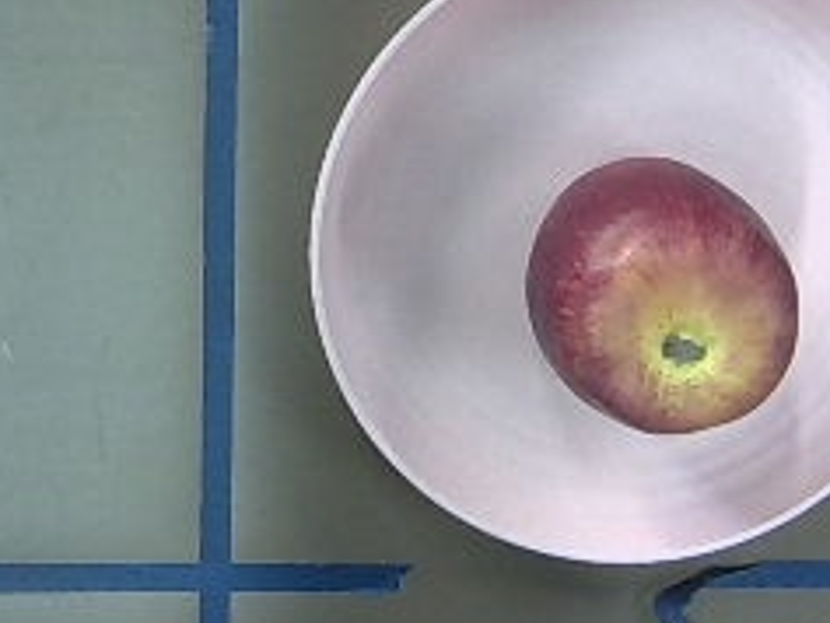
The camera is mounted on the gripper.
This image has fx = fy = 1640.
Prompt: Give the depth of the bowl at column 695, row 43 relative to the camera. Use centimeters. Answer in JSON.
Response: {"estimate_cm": 50}

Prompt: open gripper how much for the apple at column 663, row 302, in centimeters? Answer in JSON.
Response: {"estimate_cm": 8}

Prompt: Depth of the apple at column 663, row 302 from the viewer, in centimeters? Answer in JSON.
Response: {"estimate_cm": 44}

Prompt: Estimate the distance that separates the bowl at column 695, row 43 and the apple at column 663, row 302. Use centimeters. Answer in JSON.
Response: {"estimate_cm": 10}

